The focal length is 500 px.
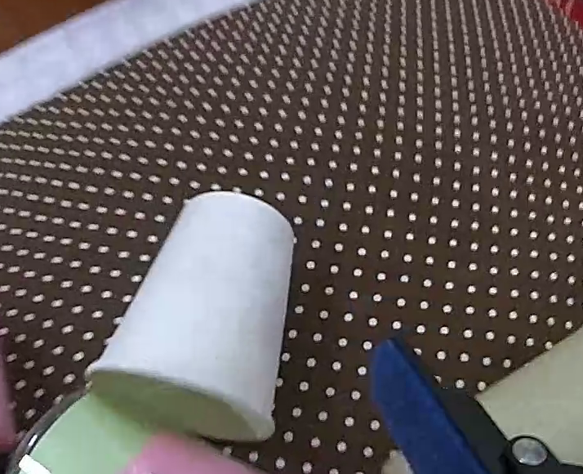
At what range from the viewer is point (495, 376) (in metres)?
0.221

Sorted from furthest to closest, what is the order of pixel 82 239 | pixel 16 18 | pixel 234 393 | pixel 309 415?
pixel 16 18, pixel 82 239, pixel 309 415, pixel 234 393

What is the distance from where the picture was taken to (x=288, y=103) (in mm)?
303

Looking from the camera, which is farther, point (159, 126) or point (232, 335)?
point (159, 126)

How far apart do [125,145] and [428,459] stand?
25.4 cm

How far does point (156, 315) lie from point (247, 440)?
79 millimetres

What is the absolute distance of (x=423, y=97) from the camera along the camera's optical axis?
30.4 cm

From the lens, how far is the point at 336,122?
0.295 m

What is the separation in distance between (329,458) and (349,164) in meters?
0.154

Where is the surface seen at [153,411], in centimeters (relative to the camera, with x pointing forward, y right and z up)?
(17.9, -5.0, -6.7)

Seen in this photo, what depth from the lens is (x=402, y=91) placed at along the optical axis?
0.306 metres

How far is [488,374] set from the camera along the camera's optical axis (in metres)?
0.221

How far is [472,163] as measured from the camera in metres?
0.278

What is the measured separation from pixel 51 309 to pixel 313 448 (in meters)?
0.148

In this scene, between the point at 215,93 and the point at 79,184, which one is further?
the point at 215,93

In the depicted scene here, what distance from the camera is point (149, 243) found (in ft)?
0.839

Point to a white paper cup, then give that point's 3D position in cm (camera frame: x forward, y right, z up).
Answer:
[205, 316], at (17.1, -2.9, -2.8)

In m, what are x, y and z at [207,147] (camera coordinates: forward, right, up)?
(0.286, -0.048, 0.052)
